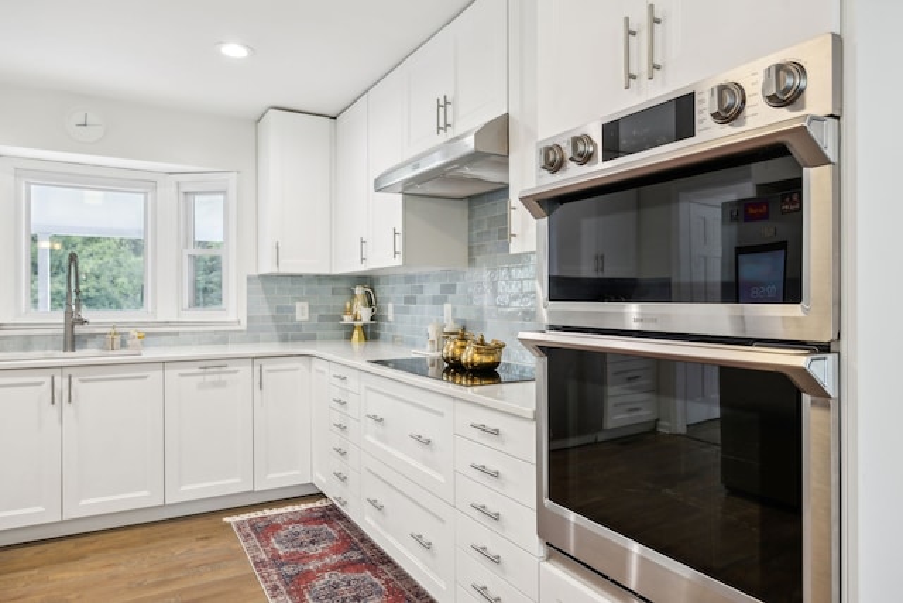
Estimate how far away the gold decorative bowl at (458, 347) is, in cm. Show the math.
Opposite edges: (460, 327), (460, 367)
Real span ≈ 16.2 cm
Span in pixels = 367 − 327 = 40 px
Focal length ≈ 580 px
Depth = focal length × real span ÷ span in pixels = 580 × 16.2 ÷ 40 = 234.9 cm
